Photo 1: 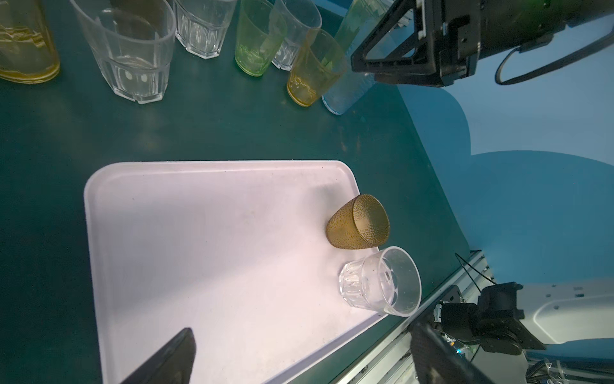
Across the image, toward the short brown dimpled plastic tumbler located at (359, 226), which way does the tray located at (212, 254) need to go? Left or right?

right

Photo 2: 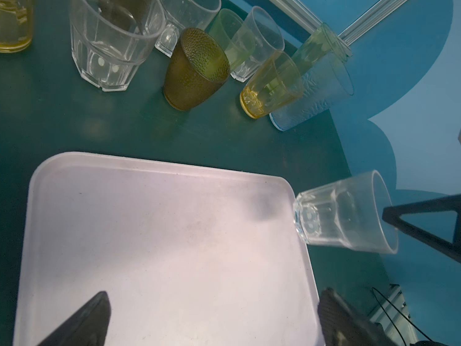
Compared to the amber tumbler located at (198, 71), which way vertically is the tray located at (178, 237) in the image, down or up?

down

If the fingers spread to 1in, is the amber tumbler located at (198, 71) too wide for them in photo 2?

yes

